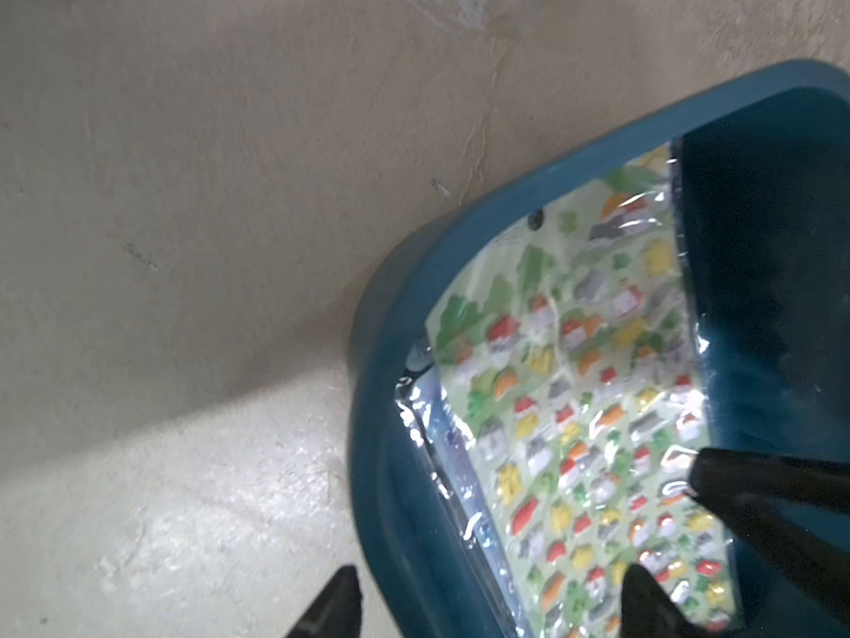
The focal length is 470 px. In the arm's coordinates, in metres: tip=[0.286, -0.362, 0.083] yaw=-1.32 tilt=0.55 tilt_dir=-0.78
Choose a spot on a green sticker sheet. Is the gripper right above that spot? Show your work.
Green sticker sheet: pixel (560, 326)
Spot straight below the gripper: (411, 464)
Error right in the picture ≈ 0.053 m
Error up in the picture ≈ 0.035 m
Picture right, in the arm's axes = (cos(yaw), sin(yaw)) = (cos(-1.32), sin(-1.32)) = (0.248, -0.969)
Picture up, in the arm's axes = (-sin(yaw), cos(yaw)) = (0.969, 0.248)
Move = error right × picture right + error up × picture up = 0.053 × (0.248, -0.969) + 0.035 × (0.969, 0.248) = (0.047, -0.043) m
New position = tip + move = (0.286, -0.362) + (0.047, -0.043) = (0.333, -0.405) m
Distance to move = √(0.047² + (-0.043)²) = 0.064 m
Lined up (within 0.02 m)? 0.064 ≥ 0.02, so no
